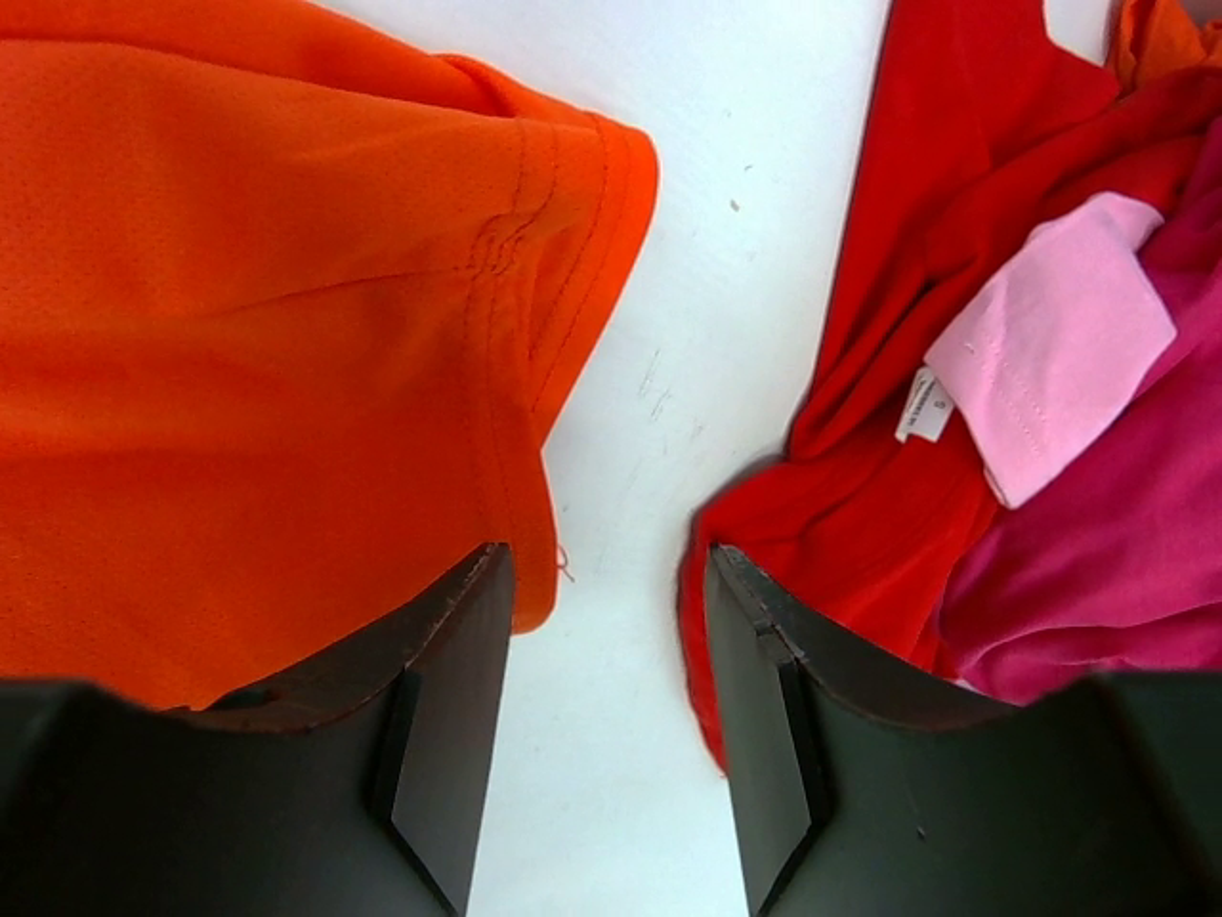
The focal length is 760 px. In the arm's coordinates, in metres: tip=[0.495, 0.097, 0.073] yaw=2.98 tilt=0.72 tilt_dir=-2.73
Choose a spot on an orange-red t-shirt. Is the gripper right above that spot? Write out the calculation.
Orange-red t-shirt: at (316, 262)
Going straight down, the gripper lands at: (489, 467)
Offset right in the picture ≈ -0.031 m
Offset up in the picture ≈ 0.055 m
Picture right, in the arm's axes = (cos(yaw), sin(yaw)) = (cos(2.98), sin(2.98)) = (-0.987, 0.161)
Picture up, in the arm's axes = (-sin(yaw), cos(yaw)) = (-0.161, -0.987)
Move = offset right × picture right + offset up × picture up = -0.031 × (-0.987, 0.161) + 0.055 × (-0.161, -0.987) = (0.022, -0.059) m
Target = tip + move = (0.495, 0.097) + (0.022, -0.059) = (0.517, 0.038) m
Length of the move = √(0.022² + (-0.059)²) = 0.063 m
Lined up (within 0.02 m)? 0.063 ≥ 0.02, so no
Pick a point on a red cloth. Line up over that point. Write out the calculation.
Red cloth: at (995, 132)
Going straight down, the gripper lands at: (489, 467)
Offset right in the picture ≈ 0.210 m
Offset up in the picture ≈ 0.064 m
Picture right, in the arm's axes = (cos(yaw), sin(yaw)) = (cos(2.98), sin(2.98)) = (-0.987, 0.161)
Picture up, in the arm's axes = (-sin(yaw), cos(yaw)) = (-0.161, -0.987)
Move = offset right × picture right + offset up × picture up = 0.210 × (-0.987, 0.161) + 0.064 × (-0.161, -0.987) = (-0.218, -0.029) m
Target = tip + move = (0.495, 0.097) + (-0.218, -0.029) = (0.277, 0.068) m
Length of the move = √((-0.218)² + (-0.029)²) = 0.220 m
Lined up before the move (within 0.02 m)? 0.220 ≥ 0.02, so no
